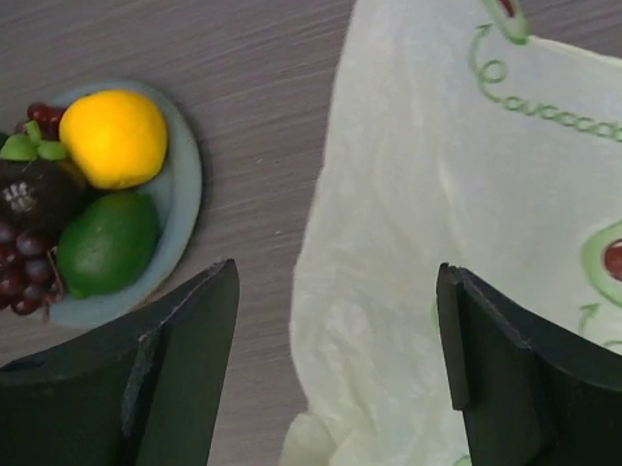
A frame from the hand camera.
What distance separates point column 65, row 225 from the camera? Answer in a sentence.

Measured from the camera, point column 65, row 225 is 39.9 centimetres away.

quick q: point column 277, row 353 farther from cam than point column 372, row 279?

Yes.

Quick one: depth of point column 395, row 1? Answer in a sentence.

The range from the camera to point column 395, row 1 is 27.2 centimetres.

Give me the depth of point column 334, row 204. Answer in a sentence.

Point column 334, row 204 has a depth from the camera of 28.9 centimetres.

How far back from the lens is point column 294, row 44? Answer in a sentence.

The camera sees point column 294, row 44 at a depth of 44.3 centimetres.

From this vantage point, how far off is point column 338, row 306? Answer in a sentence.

Looking through the camera, point column 338, row 306 is about 29.5 centimetres away.

